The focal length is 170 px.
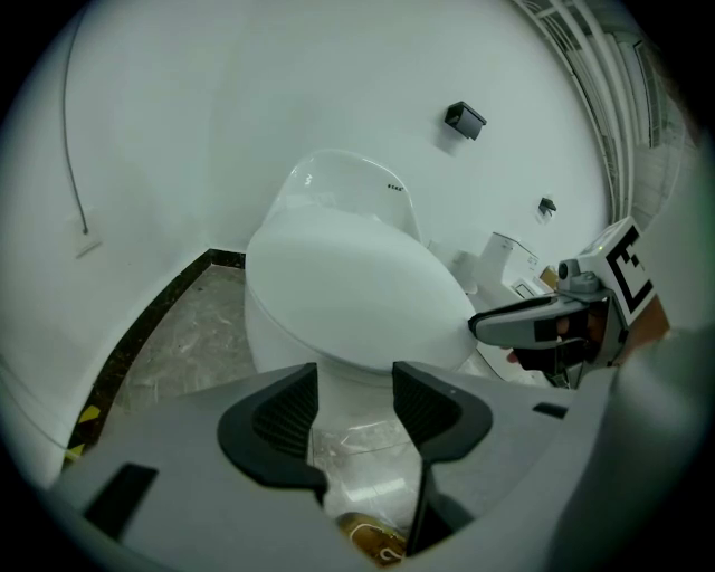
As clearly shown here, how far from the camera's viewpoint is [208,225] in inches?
26.18

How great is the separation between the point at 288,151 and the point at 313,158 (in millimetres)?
343

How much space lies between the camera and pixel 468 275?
44.33 inches

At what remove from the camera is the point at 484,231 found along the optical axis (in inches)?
37.29

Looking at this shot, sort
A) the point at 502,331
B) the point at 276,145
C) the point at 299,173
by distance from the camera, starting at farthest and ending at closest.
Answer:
the point at 276,145 > the point at 299,173 > the point at 502,331

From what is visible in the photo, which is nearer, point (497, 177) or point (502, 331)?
point (502, 331)

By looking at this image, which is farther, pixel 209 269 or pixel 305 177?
pixel 209 269

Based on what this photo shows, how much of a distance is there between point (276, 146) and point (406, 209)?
2.010ft

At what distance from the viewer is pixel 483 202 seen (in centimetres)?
83.7

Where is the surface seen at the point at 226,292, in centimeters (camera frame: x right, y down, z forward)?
(-57.9, 4.4, 63.4)

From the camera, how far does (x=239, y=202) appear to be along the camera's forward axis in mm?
653

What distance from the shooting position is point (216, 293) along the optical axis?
0.610 m

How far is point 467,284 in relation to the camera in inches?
45.15

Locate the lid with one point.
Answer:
(345,280)

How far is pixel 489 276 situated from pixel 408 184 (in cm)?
67.4

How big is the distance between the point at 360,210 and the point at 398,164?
0.434 meters

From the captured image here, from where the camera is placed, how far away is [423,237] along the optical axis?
35.76 inches

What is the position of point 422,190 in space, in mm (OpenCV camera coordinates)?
(335, -469, 764)
